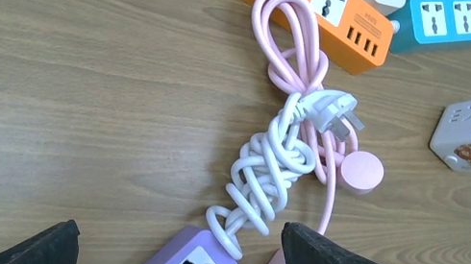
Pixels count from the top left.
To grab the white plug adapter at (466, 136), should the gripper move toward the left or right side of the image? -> Right.
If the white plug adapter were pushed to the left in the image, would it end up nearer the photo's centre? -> Yes.
